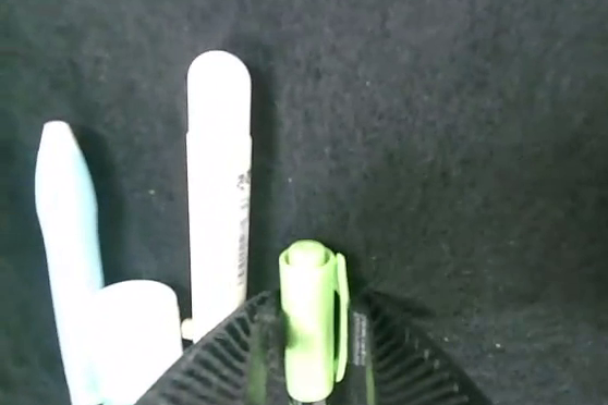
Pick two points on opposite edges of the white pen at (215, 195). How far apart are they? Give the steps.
Actual size ≈ 1.3 cm
Endpoints: (187, 195), (250, 195)
Size in the image = 250 - 187 = 63 px
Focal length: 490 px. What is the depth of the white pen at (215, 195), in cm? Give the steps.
Distance = focal length * actual size / size in the image = 490 * 1.3 / 63 = 10.1 cm
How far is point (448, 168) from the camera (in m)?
0.11
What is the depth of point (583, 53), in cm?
9.5
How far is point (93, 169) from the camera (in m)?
0.11
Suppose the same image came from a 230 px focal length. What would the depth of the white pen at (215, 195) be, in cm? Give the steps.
Distance = focal length * actual size / size in the image = 230 * 1.3 / 63 = 4.7 cm
